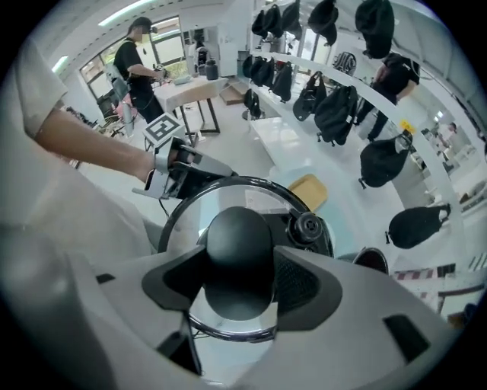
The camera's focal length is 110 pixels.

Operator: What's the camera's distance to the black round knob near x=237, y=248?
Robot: 97 millimeters.
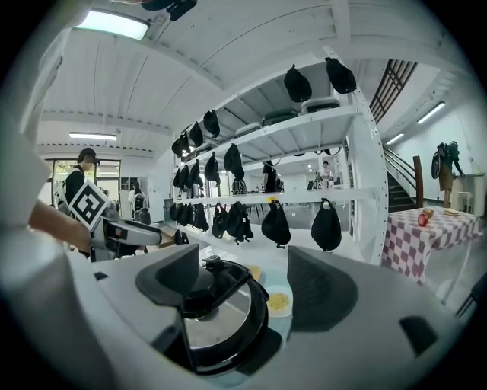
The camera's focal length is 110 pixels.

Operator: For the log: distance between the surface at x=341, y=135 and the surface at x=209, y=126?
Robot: 1072 millimeters.
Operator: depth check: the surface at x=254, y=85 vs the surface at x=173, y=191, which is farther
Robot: The surface at x=173, y=191.
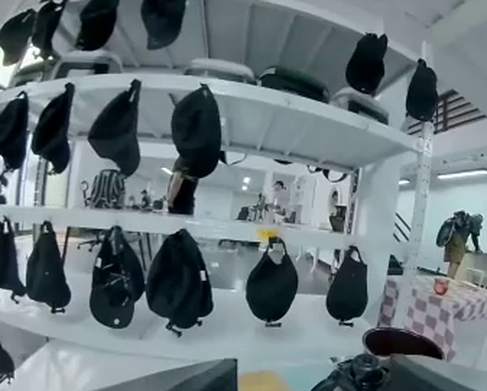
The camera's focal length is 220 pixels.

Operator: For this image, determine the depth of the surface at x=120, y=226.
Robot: 625 millimeters.
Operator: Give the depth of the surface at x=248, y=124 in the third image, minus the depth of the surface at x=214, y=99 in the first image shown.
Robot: -1293 millimeters.
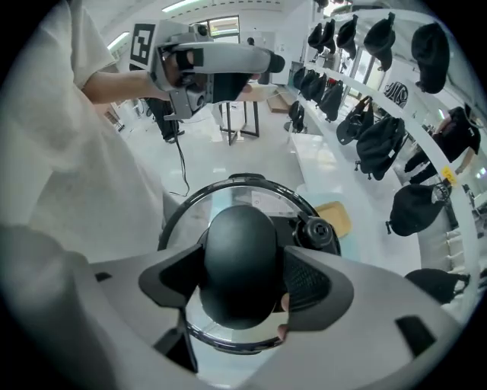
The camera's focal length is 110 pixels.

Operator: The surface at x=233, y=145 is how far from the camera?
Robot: 1590 millimeters.
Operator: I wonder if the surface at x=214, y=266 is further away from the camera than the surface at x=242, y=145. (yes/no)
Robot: No.
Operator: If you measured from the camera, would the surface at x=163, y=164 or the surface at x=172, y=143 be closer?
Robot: The surface at x=163, y=164.
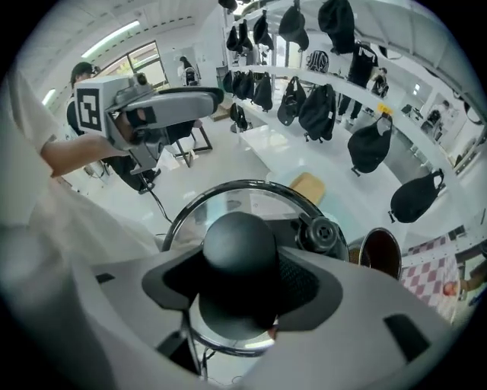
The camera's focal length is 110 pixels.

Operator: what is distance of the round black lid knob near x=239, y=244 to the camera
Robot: 90 millimeters.
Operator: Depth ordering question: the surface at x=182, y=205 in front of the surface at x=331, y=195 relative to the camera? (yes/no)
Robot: No.
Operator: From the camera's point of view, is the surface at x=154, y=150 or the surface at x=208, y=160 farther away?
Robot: The surface at x=208, y=160.
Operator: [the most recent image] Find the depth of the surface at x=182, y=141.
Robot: 1841 millimeters.
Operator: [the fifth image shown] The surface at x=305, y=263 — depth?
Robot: 65 millimeters.
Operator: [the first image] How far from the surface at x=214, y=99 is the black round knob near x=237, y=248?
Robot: 3128 millimeters.
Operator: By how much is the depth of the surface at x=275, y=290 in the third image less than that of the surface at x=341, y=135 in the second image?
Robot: 134 millimeters.
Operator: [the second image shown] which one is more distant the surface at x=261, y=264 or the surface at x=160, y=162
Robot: The surface at x=160, y=162.
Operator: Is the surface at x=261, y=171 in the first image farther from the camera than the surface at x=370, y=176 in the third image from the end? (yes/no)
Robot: Yes.
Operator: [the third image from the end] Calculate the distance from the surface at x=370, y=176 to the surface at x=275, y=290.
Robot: 953 millimeters.
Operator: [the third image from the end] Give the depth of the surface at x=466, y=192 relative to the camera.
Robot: 2930 millimeters.
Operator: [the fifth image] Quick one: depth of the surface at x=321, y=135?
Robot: 448 millimeters.
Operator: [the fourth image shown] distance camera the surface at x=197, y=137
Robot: 1765 millimeters.
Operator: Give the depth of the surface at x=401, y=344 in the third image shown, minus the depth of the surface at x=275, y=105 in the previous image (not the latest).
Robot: -1711 millimeters.
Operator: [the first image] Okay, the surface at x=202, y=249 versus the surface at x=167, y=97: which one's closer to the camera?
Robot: The surface at x=202, y=249.
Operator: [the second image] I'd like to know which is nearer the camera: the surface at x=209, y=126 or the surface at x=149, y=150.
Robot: The surface at x=209, y=126.
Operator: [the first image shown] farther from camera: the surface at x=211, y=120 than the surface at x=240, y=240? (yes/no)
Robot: Yes.
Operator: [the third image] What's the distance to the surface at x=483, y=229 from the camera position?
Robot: 2405 millimeters.
